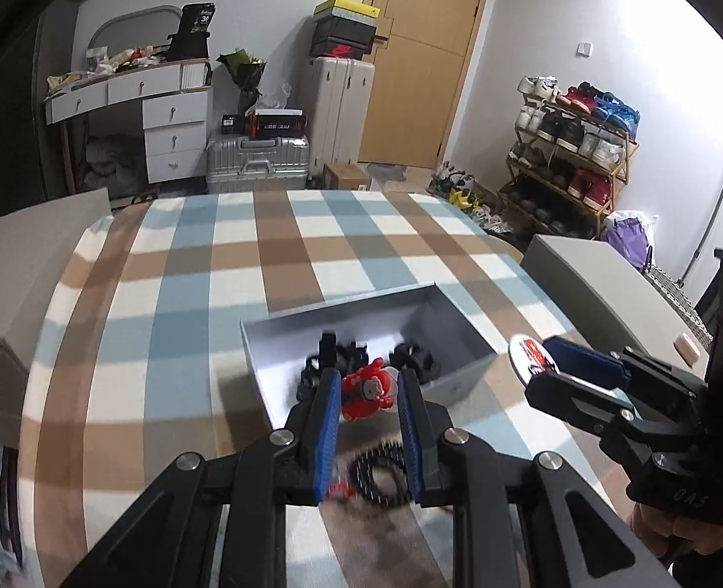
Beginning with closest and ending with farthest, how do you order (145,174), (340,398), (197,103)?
1. (340,398)
2. (197,103)
3. (145,174)

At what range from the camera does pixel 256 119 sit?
1.108 metres

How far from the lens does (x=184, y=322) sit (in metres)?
0.275

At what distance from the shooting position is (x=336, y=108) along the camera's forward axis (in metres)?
1.347

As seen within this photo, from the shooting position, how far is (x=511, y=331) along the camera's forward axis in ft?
1.149

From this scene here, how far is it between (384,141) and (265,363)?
218.8cm

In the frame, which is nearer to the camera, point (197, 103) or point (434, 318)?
point (434, 318)

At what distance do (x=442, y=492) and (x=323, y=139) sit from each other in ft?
5.331

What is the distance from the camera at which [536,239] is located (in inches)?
19.19

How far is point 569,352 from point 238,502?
0.168m

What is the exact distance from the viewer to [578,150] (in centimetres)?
105.4

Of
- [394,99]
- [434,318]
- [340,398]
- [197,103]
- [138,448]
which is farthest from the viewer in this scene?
[394,99]

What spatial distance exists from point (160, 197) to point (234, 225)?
1.333 metres

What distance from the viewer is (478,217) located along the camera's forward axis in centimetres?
145.5

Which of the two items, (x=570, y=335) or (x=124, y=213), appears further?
(x=124, y=213)

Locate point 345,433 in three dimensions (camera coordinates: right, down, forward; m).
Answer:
(-0.011, 0.089, 0.185)

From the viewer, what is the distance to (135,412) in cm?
19.2

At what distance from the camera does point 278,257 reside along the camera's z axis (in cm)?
38.2

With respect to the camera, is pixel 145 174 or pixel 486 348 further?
pixel 145 174

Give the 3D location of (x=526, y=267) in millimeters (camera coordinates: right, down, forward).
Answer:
(301, -51, 510)

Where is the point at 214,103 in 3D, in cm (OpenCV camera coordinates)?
(-87.4, -113.2, 142.7)

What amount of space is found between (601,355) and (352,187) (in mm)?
1384

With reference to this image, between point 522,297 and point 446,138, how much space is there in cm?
221.3
